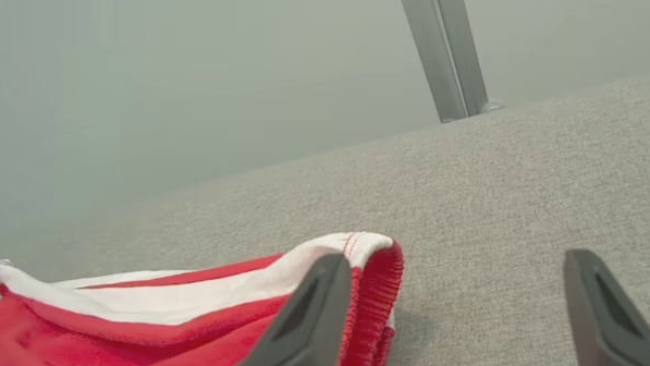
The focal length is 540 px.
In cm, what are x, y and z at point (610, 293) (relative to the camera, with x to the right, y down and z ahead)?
(4.9, 1.9, 8.5)

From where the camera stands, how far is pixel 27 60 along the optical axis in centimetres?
84.5

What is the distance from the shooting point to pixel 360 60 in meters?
0.730

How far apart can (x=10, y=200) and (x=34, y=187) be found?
6.2cm

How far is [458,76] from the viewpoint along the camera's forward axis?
0.713 m

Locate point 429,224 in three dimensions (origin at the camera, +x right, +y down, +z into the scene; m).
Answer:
(0.056, 0.023, 0.287)

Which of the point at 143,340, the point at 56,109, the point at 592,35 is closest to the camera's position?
the point at 143,340

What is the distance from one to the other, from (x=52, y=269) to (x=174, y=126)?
1.386ft

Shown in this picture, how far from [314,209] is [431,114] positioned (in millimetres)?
429

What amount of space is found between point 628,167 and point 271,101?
1.923ft

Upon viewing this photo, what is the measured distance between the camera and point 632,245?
21.3 cm

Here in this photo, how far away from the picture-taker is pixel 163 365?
9.46 inches

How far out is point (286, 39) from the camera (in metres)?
0.738

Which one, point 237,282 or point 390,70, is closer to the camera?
point 237,282

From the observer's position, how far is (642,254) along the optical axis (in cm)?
20.6

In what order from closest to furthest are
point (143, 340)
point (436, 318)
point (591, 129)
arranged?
point (436, 318)
point (143, 340)
point (591, 129)

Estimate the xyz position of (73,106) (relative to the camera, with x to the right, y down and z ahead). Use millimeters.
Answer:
(-356, -108, 869)

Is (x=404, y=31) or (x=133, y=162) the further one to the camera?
(x=133, y=162)

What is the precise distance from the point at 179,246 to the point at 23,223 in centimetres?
74.7

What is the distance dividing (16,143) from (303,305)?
95.6cm

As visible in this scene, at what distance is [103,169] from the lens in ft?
3.013

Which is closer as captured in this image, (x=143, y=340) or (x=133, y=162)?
(x=143, y=340)

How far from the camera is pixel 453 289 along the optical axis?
236mm
